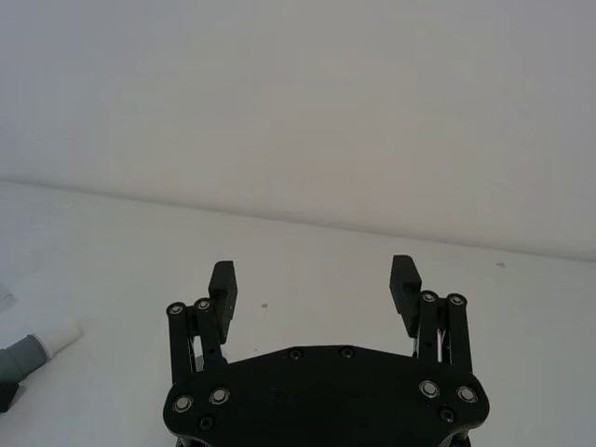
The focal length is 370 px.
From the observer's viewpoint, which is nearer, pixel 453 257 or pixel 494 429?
pixel 494 429

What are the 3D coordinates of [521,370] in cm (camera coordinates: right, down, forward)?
(18.1, 12.1, 29.7)

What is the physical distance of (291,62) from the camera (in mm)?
387

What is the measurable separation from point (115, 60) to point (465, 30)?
1.277ft

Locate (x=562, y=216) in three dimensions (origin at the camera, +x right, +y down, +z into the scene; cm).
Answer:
(29.4, -0.8, 40.6)

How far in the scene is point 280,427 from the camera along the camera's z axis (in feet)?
0.310

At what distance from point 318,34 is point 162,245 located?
292 millimetres

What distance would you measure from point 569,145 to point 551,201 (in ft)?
0.213

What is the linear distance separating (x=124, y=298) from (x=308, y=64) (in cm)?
30.4

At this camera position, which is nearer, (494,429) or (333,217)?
(494,429)

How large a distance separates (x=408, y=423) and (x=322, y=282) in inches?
11.61

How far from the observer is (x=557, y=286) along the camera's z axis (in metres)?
0.384

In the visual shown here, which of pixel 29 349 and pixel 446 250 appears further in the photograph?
pixel 446 250

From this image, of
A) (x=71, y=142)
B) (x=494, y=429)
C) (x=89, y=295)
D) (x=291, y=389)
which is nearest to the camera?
(x=291, y=389)

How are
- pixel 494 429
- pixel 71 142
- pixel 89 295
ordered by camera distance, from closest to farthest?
pixel 494 429, pixel 89 295, pixel 71 142

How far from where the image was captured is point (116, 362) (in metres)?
0.299

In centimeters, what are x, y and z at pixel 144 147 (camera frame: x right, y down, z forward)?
(-21.1, -10.3, 49.6)

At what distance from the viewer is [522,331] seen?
0.332 meters

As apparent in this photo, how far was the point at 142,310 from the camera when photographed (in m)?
0.347

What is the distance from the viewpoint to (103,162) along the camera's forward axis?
20.76 inches

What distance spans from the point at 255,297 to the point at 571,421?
27.3 centimetres

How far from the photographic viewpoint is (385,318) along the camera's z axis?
1.141ft

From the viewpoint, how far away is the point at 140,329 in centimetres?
32.9
